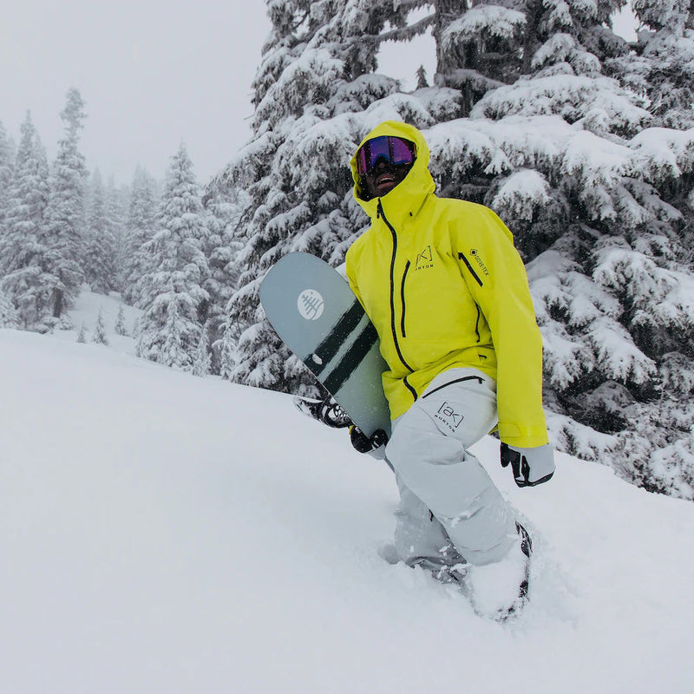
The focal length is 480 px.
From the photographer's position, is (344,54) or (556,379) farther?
(344,54)

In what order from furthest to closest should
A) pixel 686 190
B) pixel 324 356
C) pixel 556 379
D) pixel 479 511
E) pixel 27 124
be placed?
pixel 27 124 → pixel 686 190 → pixel 556 379 → pixel 324 356 → pixel 479 511

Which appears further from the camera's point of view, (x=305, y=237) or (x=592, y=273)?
(x=305, y=237)

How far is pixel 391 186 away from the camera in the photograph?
2.12 m

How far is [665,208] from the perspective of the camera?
7.42 m

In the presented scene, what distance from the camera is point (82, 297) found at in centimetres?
4216

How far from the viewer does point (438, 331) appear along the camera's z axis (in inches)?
78.0

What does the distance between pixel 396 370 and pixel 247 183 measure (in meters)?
8.00

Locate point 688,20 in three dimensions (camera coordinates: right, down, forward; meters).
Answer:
(6.04, -5.78, 8.53)

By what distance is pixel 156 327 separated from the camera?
24.4 m

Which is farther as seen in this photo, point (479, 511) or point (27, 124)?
point (27, 124)

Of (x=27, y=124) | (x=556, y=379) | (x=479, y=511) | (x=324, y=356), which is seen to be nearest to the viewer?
(x=479, y=511)

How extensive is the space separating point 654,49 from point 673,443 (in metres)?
6.85

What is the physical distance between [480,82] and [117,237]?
49789mm

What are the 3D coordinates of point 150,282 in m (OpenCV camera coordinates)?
(-11.50, -3.78, 28.20)

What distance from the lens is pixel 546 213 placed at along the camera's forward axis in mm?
7305

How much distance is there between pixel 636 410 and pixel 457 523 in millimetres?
6541

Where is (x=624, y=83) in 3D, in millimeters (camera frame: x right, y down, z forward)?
(4691, -4456, 8156)

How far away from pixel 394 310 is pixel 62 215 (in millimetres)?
37592

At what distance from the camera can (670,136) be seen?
5973 millimetres

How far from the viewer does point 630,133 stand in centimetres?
716

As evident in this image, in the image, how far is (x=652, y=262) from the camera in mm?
6574

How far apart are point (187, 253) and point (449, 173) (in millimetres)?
20042
